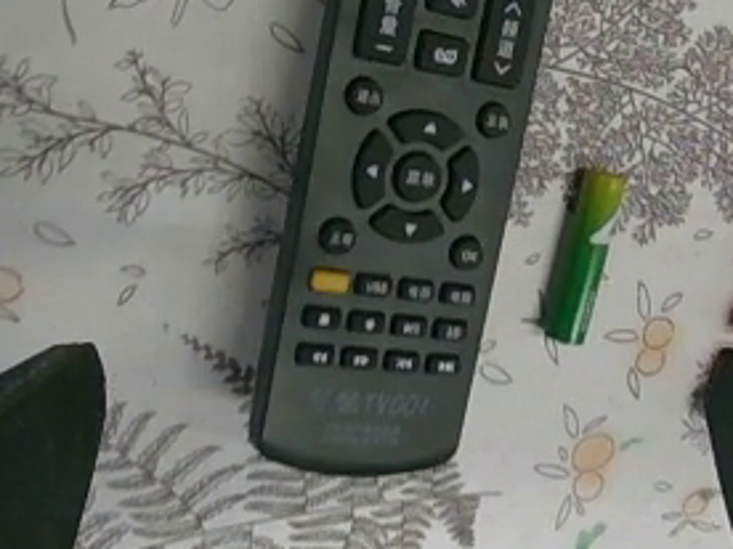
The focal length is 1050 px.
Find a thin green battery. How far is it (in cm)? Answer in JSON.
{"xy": [580, 253], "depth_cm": 25.0}
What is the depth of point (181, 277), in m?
0.223
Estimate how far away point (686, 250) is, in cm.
27.2
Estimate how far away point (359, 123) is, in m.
0.206
